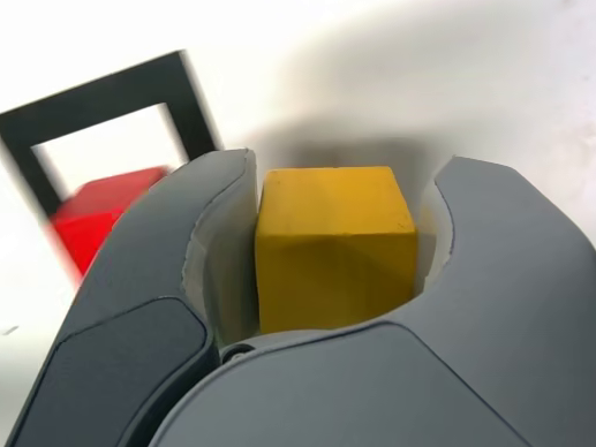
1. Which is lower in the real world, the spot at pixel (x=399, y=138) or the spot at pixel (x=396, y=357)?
The spot at pixel (x=399, y=138)
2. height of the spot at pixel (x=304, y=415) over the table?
15.8 cm
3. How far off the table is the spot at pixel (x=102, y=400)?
15.2 cm
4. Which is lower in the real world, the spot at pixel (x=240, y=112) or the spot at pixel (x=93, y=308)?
The spot at pixel (x=240, y=112)
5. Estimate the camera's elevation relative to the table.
19.4 cm
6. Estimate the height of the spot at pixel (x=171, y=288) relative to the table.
13.2 cm
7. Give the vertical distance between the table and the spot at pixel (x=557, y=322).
14.7 cm
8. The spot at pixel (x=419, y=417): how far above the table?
15.9 cm
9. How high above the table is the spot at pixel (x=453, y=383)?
15.5 cm
